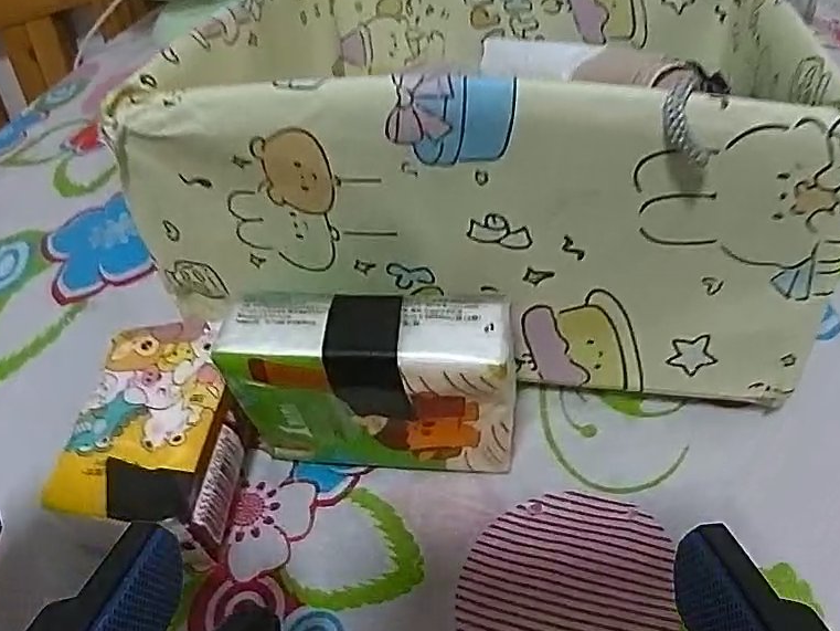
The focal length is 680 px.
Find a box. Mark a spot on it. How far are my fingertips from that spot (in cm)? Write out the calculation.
Where the fingertips would meet: at (431, 533), depth ≈ 12.9 cm
Box: at (361, 379), depth ≈ 15.6 cm
Ahead = object depth − fingertip depth = 15.6 − 12.9 = 2.7 cm
Right of the fingertips ≈ -1.6 cm
Down from the fingertips ≈ -2.9 cm
Straight-line distance = √(ahead² + right² + down²) = √(2.7² + (-1.6)² + (-2.9)²) = 4.3 cm
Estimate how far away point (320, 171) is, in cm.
15.4
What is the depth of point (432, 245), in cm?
16.6
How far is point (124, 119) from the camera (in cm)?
15.4
